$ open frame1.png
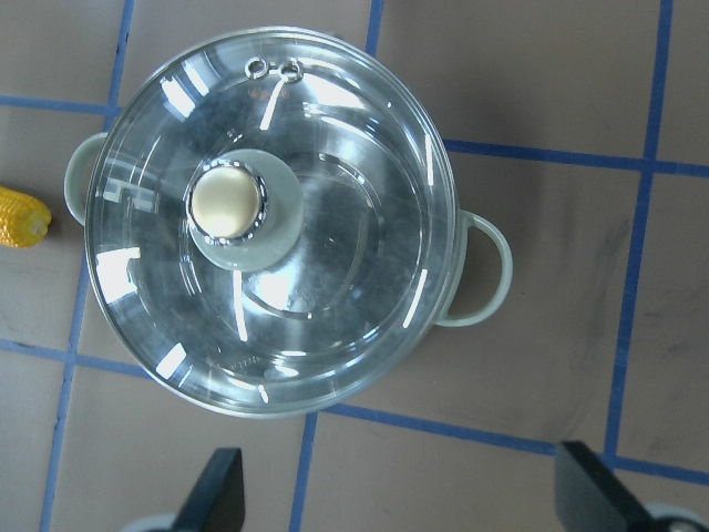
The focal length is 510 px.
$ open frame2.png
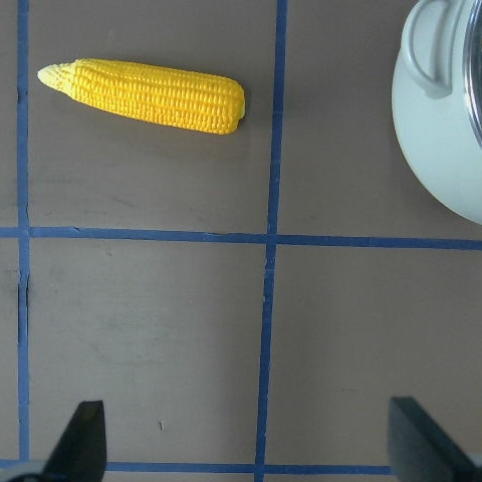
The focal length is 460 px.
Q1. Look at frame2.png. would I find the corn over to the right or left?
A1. Left

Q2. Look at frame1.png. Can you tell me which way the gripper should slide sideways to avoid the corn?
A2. Right

